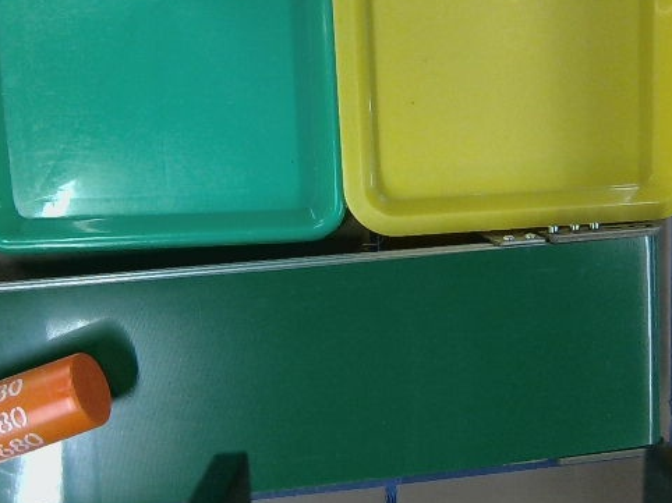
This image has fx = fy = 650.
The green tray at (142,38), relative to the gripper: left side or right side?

Left.

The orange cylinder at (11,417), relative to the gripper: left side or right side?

Left.

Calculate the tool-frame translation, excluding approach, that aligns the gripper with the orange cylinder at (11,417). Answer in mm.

Left by 239 mm, down by 78 mm.

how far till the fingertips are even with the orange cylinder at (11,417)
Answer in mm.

About 214 mm.

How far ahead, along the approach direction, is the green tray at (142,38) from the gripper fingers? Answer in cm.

About 30.2 cm.

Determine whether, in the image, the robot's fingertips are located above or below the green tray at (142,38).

Below.

